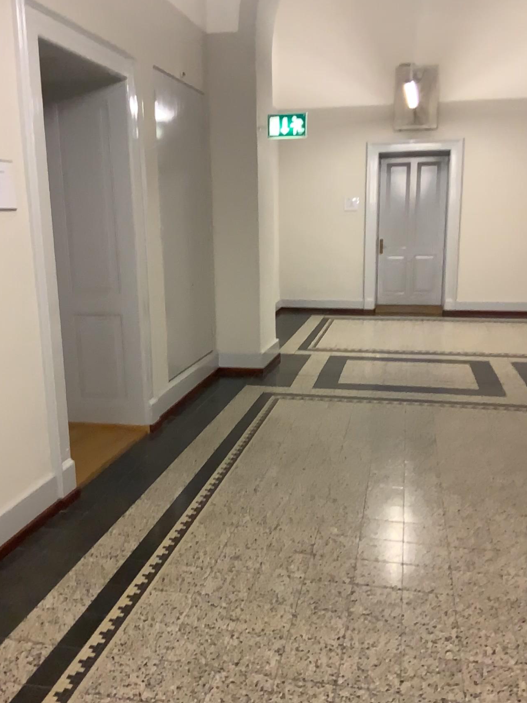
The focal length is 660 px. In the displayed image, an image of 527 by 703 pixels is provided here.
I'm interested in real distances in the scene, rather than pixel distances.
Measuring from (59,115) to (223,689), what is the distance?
361 centimetres

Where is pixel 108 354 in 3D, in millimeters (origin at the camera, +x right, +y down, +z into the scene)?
(-1073, 19, 4555)

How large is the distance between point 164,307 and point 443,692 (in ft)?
11.1

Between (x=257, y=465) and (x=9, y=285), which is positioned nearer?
(x=9, y=285)

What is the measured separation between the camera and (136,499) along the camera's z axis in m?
3.50

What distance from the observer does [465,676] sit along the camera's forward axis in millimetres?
2164

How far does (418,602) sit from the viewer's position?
257 cm

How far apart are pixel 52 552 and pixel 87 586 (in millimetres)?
359

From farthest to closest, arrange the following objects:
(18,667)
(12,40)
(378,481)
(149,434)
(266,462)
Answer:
(149,434) > (266,462) > (378,481) > (12,40) > (18,667)

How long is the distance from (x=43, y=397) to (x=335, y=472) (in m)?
1.70

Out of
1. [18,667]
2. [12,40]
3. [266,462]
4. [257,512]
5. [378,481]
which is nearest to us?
[18,667]

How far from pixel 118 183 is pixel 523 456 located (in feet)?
10.2

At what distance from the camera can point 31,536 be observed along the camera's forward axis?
3.10 meters

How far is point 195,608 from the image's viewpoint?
254 centimetres

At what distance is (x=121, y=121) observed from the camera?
4.21m

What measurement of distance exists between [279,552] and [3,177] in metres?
2.07

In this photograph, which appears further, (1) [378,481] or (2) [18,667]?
(1) [378,481]

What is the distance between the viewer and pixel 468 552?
294 centimetres

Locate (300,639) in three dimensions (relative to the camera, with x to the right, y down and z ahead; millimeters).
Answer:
(133, 1027, 2351)

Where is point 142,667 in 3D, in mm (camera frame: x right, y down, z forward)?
(-406, 1063, 2222)

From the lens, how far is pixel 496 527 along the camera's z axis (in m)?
3.16

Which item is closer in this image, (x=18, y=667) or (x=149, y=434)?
(x=18, y=667)

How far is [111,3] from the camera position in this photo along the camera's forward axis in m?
3.94
